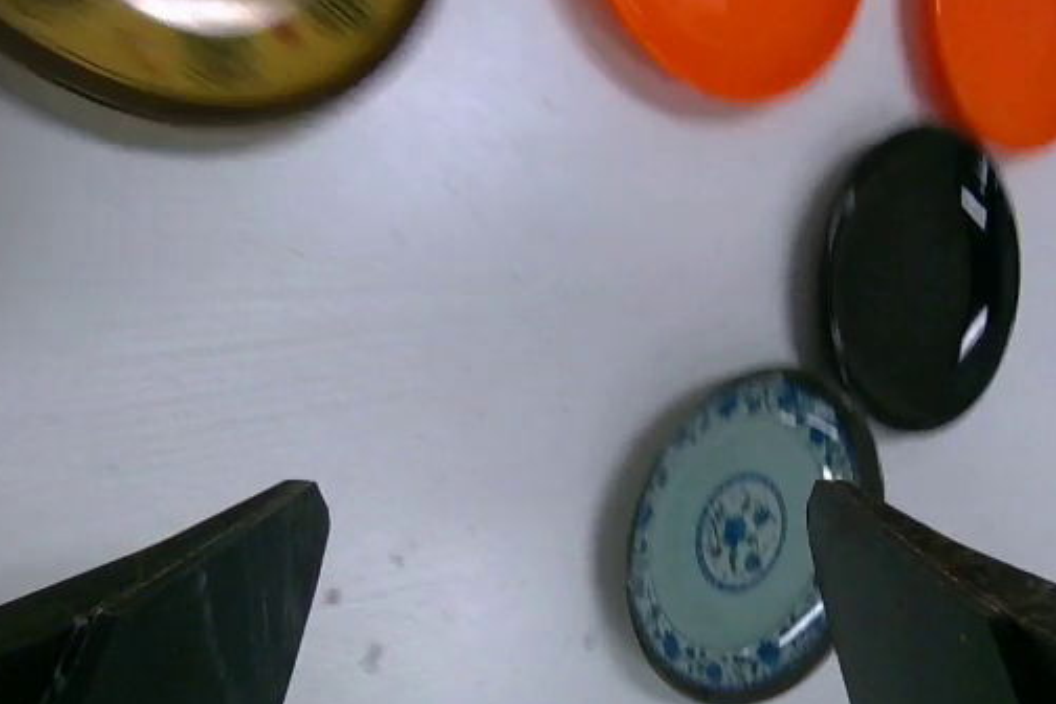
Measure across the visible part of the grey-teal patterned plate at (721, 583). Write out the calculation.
Actual size ≈ 14.6 cm
Opposite edges: (691, 694), (803, 376)
Size in pixels = sqrt((803 - 691)^2 + (694 - 376)^2) = 337 px
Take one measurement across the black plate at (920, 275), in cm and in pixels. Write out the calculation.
Actual size ≈ 14.4 cm
Opposite edges: (921, 126), (921, 428)
Size in pixels = 428 - 126 = 302 px
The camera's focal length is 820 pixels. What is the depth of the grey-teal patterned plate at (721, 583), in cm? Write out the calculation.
Distance = focal length * actual size / size in pixels = 820 * 14.6 / 337 = 35.5 cm
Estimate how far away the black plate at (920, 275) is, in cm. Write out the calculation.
Distance = focal length * actual size / size in pixels = 820 * 14.4 / 302 = 39.1 cm
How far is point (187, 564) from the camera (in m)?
0.102
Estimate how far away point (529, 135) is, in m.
0.292
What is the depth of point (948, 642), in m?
0.094
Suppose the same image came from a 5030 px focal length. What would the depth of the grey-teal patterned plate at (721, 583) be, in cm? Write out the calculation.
Distance = focal length * actual size / size in pixels = 5030 * 14.6 / 337 = 217.9 cm
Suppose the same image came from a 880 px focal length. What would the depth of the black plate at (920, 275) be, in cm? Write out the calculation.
Distance = focal length * actual size / size in pixels = 880 * 14.4 / 302 = 42.0 cm
